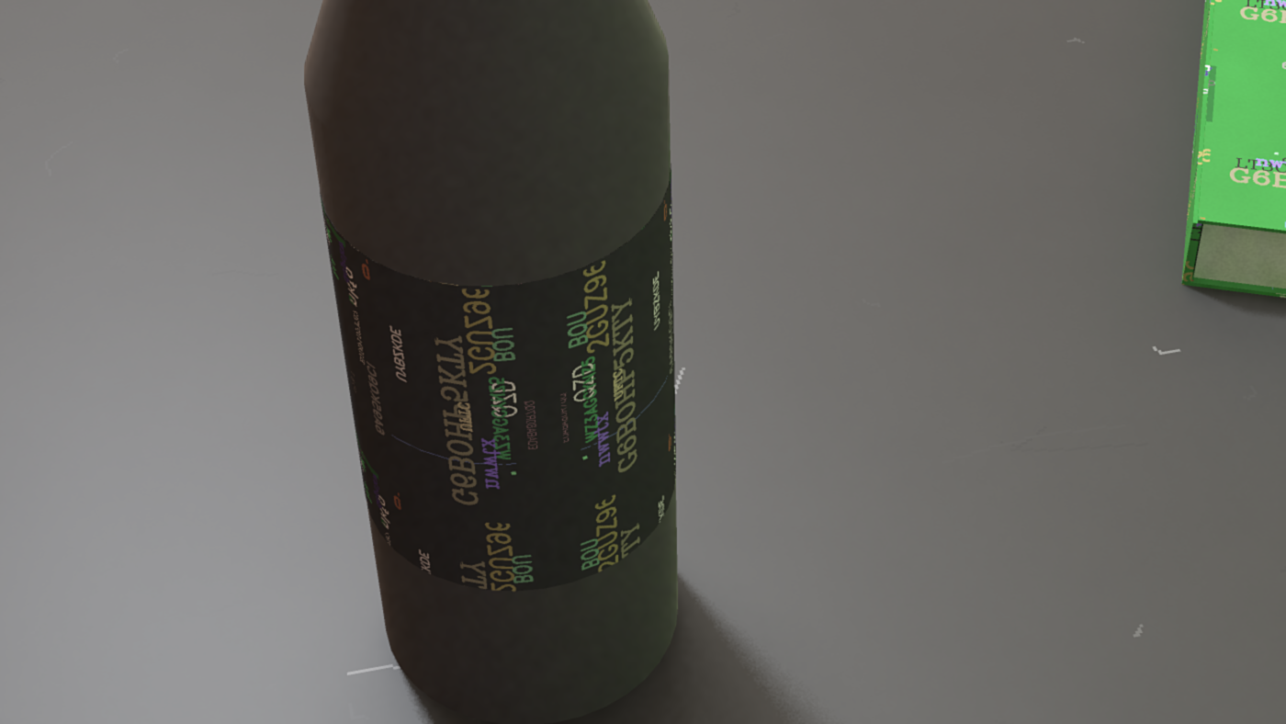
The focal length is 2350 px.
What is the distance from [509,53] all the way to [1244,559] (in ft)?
0.700

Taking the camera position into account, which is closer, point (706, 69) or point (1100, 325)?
point (1100, 325)

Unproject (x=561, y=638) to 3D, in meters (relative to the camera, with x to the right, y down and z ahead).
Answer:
(-0.015, 0.052, 0.444)

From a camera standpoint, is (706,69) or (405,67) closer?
(405,67)

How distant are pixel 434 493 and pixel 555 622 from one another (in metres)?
0.039

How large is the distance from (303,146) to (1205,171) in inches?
8.73

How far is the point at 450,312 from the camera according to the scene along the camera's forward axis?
15.20 inches

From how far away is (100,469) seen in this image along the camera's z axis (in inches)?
20.22

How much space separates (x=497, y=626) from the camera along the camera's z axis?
0.440m

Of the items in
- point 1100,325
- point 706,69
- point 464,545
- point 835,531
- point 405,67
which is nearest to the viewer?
point 405,67

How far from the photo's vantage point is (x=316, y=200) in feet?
1.898

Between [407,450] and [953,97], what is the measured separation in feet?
0.783

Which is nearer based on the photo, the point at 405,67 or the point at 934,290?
the point at 405,67

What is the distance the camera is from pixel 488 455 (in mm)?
408

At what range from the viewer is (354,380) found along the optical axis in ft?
1.376

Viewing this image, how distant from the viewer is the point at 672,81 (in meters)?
0.611

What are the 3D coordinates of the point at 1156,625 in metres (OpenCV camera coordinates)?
(0.104, 0.053, 0.475)

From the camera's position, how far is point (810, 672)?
0.468m

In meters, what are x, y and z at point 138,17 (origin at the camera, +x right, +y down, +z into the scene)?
(-0.137, -0.093, 0.636)

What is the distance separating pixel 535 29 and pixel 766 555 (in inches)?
6.56

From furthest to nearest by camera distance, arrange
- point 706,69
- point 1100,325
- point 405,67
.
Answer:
point 706,69 → point 1100,325 → point 405,67

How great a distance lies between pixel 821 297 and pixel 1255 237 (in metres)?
0.100

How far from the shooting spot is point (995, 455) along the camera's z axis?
511 mm
